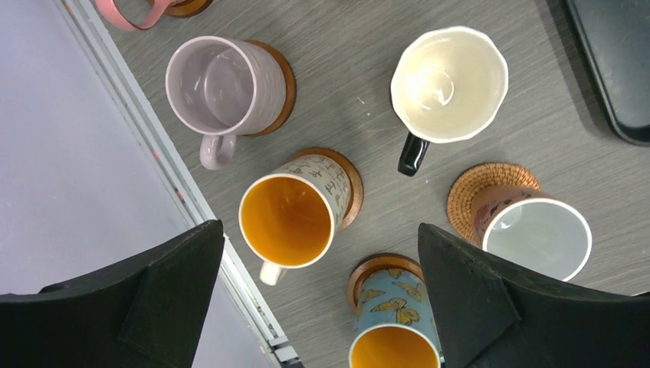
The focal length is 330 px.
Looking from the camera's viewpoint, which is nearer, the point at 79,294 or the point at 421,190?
the point at 79,294

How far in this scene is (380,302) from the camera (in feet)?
1.099

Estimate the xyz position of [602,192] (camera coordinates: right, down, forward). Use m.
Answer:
(0.295, 0.006, 0.348)

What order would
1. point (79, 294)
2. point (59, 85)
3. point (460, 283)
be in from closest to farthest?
point (79, 294) → point (460, 283) → point (59, 85)

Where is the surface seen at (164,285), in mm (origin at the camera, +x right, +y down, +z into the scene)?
(-46, 29, 95)

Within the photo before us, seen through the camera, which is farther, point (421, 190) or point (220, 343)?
point (220, 343)

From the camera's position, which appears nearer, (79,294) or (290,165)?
(79,294)

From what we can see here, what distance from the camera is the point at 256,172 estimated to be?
42.3 cm

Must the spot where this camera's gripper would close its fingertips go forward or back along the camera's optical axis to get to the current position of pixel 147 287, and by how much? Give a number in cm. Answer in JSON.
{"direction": "back", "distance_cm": 6.4}

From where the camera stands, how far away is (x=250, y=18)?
1.239 ft

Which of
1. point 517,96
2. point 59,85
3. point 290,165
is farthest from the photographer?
point 59,85

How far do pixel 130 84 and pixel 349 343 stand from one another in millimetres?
458

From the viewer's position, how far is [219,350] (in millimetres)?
462

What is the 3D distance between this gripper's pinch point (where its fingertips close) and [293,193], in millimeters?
249

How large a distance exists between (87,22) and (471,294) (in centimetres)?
54.9

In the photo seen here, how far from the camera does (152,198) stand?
1.563ft

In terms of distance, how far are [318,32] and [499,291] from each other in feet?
1.157

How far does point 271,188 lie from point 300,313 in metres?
0.222

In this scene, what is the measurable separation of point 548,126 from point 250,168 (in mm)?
341

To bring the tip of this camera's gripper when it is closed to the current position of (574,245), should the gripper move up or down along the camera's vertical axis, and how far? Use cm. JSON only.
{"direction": "down", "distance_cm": 3.2}

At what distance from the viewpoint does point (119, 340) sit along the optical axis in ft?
0.243

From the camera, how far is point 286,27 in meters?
0.372

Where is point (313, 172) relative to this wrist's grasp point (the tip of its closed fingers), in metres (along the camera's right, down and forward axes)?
(-0.008, -0.031, 0.158)

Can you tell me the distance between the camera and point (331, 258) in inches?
16.99

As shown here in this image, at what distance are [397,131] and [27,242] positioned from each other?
389 mm

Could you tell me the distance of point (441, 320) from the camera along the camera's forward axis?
0.385 feet

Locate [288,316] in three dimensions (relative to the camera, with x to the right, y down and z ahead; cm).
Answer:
(-5.1, 18.3, 46.6)
